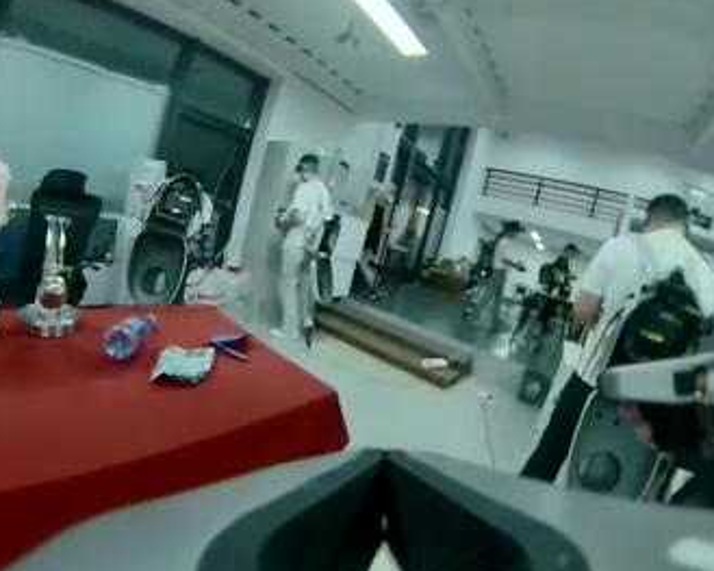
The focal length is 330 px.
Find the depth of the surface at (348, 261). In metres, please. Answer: 3.934 metres.
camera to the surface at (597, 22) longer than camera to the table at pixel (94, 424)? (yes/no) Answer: Yes.
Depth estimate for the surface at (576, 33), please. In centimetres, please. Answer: 170.2 centimetres.
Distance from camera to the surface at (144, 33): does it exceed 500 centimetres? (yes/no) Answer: No.
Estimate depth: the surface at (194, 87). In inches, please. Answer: 108.4 inches.
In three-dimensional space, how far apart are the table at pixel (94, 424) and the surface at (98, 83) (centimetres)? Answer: 307.7 centimetres.
